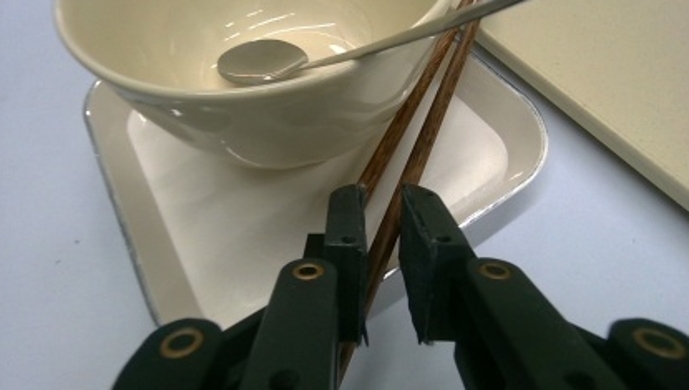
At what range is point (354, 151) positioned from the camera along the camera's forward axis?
5.91 inches

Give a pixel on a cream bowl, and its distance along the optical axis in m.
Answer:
(266,125), 0.093 m

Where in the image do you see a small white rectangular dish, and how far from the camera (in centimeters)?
(198,219), 14.1 centimeters

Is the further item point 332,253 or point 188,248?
point 188,248

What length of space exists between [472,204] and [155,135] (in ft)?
0.459

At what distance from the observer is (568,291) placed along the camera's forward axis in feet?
0.396

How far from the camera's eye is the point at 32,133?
17.1 cm

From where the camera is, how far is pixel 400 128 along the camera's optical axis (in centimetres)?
14.9

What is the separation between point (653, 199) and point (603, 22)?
100mm

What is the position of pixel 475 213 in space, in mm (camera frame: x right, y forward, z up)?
(45, 124, -6)

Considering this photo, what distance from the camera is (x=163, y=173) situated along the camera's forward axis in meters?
0.152

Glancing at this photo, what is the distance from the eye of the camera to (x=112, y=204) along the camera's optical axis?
0.148 m

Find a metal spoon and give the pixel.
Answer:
(266, 60)

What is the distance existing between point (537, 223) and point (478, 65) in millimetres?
70

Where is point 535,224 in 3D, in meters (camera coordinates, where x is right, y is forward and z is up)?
(0.071, 0.133, -0.011)

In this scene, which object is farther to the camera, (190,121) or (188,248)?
(188,248)

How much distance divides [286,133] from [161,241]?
0.074 meters

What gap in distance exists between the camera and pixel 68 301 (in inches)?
5.10

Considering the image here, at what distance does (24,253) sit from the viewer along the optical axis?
14.0 centimetres

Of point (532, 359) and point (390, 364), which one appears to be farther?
point (390, 364)
